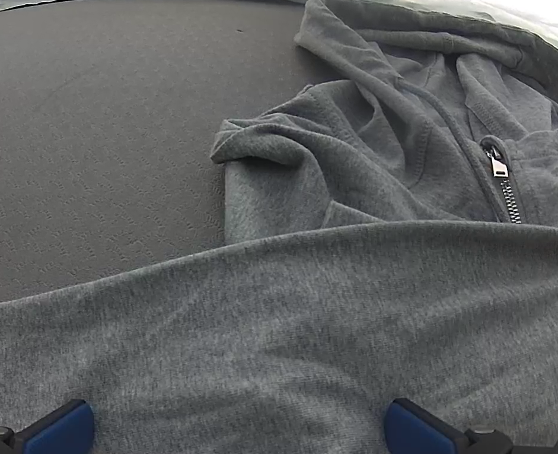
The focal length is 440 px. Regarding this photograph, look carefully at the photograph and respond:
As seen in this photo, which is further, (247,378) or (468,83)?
(468,83)

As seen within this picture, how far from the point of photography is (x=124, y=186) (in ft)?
0.678

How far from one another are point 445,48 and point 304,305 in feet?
0.903

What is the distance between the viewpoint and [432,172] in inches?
8.61

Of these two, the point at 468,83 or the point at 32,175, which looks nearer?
the point at 32,175

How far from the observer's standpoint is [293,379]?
134 millimetres

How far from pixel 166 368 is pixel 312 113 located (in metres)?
0.152

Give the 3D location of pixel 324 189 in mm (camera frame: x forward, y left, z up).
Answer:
(186, -19, 16)

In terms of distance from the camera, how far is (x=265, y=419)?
0.128 meters

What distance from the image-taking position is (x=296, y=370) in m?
0.135

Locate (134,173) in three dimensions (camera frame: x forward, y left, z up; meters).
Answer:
(0.213, 0.071, 0.028)

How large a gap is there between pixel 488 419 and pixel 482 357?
0.024m

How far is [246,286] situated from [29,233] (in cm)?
10.9

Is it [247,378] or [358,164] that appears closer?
[247,378]

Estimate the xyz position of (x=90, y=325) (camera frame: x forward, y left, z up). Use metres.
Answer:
(0.156, 0.072, -0.036)

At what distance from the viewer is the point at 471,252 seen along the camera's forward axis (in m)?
0.172

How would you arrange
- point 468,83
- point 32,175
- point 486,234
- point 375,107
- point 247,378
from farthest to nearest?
point 468,83, point 375,107, point 32,175, point 486,234, point 247,378

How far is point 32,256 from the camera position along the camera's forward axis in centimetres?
17.5

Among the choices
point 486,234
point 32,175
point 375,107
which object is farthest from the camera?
point 375,107

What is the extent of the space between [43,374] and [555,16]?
22.00 inches

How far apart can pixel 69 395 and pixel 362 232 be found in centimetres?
12.5

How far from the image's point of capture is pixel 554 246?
173 mm

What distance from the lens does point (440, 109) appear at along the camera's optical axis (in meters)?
0.223
